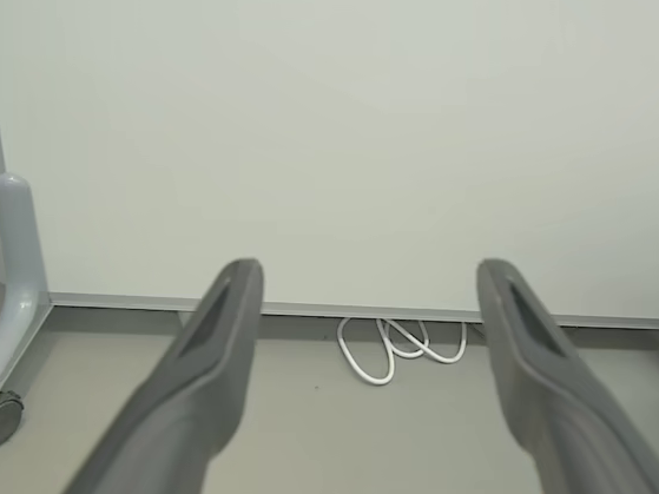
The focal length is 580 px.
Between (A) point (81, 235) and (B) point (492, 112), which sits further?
(A) point (81, 235)

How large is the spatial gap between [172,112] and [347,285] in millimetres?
311

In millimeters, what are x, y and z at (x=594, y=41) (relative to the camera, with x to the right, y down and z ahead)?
(302, -235, 625)

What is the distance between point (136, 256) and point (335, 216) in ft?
0.835

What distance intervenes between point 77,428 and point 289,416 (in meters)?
0.242

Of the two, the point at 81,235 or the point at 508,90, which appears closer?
the point at 508,90

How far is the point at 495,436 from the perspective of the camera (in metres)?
0.730

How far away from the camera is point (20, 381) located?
74.4cm

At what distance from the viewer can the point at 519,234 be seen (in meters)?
0.755

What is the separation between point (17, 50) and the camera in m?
0.616

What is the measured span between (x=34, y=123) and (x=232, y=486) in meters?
0.453

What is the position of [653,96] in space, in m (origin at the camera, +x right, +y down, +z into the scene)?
(0.394, -0.184, 0.661)

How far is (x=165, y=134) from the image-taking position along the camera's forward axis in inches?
26.33

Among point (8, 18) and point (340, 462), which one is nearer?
point (8, 18)

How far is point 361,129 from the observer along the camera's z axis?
2.200 ft

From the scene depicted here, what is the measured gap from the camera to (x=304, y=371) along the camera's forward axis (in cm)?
79.9

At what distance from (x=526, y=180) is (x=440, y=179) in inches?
4.46

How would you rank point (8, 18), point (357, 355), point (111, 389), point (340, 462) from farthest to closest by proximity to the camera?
point (357, 355) > point (111, 389) > point (340, 462) > point (8, 18)

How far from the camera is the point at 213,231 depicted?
28.91 inches

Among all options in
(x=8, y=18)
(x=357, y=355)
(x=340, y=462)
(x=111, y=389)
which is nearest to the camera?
(x=8, y=18)

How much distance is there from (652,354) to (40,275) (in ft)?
2.974

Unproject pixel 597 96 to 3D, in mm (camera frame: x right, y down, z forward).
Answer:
(320, -182, 659)

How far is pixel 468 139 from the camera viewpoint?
683 millimetres
